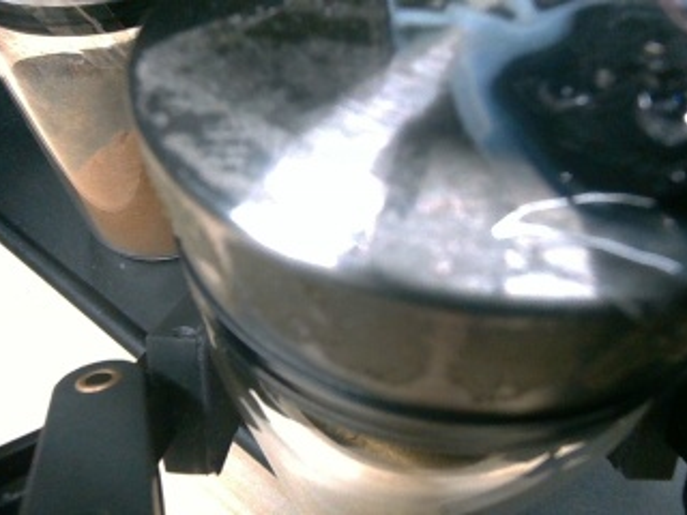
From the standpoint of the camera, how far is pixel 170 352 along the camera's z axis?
73 mm

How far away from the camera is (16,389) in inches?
7.19

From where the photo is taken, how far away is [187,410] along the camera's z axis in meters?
0.07

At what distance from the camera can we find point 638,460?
0.246ft

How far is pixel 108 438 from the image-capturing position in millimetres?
55

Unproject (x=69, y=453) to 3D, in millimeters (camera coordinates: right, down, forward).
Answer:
(-31, 22, 53)

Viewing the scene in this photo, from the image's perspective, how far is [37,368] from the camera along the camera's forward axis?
188 mm

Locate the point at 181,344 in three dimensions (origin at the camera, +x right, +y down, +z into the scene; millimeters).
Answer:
(-25, 13, 73)

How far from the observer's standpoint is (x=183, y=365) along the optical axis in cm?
7.3

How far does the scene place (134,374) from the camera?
2.58 inches

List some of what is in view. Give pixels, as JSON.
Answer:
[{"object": "shiny-lidded jar", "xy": [464, 247]}]
